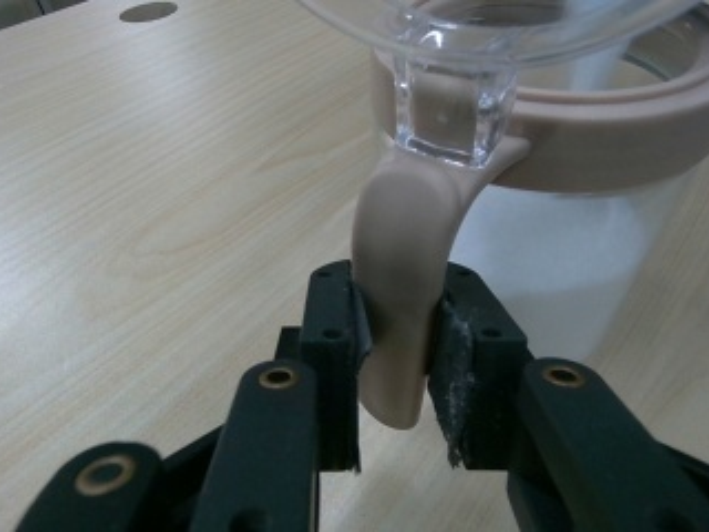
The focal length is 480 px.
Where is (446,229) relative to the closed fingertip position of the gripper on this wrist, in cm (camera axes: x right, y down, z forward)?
(0.3, -1.3, -4.8)

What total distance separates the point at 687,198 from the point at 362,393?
18.5cm

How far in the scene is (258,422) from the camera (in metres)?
0.061

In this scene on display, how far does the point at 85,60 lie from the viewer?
33.6 cm

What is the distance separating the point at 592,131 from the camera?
8.1cm

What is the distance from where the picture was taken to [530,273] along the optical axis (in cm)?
9.8

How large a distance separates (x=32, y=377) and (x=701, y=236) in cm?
25.1

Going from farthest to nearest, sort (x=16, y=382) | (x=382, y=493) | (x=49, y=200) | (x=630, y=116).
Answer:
(x=49, y=200) → (x=16, y=382) → (x=382, y=493) → (x=630, y=116)

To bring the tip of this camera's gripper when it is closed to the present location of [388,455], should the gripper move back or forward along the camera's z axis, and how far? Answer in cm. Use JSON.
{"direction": "forward", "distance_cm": 2.2}

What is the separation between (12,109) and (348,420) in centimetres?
32.4

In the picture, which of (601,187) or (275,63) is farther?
(275,63)

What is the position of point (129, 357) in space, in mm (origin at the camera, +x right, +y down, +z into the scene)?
(-76, 31, 162)

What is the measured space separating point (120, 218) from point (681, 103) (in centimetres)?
20.8

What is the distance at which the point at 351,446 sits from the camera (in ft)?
0.252

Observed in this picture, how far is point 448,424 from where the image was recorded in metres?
0.081

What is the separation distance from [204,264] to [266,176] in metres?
0.061

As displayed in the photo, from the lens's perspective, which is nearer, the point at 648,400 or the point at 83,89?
the point at 648,400

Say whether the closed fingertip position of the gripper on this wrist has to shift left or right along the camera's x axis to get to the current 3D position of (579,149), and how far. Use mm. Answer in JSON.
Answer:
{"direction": "right", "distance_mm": 30}

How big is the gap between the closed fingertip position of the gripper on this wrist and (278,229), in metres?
0.101

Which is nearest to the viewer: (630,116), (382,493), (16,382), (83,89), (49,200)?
(630,116)

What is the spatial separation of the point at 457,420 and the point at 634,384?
0.320 ft

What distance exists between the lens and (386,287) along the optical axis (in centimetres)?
7.4

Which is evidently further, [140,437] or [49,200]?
[49,200]

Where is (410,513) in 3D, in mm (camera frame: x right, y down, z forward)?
(15, 64, 124)

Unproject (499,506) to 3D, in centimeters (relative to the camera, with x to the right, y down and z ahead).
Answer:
(3.8, 6.2, 12.4)

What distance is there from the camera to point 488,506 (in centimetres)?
12.4

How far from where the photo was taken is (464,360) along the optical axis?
0.075 meters
